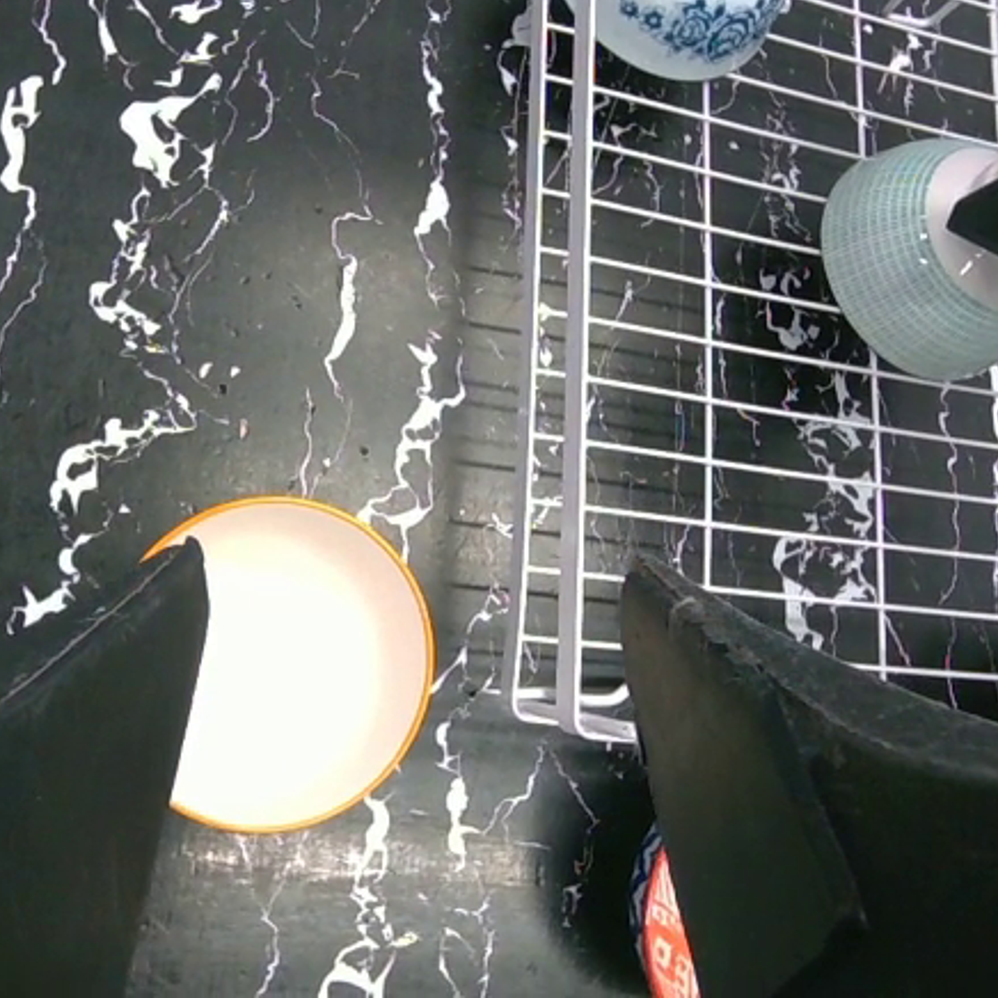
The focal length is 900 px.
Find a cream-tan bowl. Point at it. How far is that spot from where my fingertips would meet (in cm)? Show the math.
Where the fingertips would meet: pixel (409, 569), depth: about 14.9 cm
Cream-tan bowl: pixel (305, 655), depth: about 33.5 cm
Ahead = object depth - fingertip depth = 33.5 - 14.9 = 18.6 cm
Right of the fingertips: about -4.1 cm
Down from the fingertips: about 5.6 cm
Straight-line distance = sqrt(ahead^2 + right^2 + down^2) = sqrt(18.6^2 + (-4.1)^2 + 5.6^2) = 19.9 cm
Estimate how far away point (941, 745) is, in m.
0.07
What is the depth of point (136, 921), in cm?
11.4
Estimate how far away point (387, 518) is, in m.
0.38
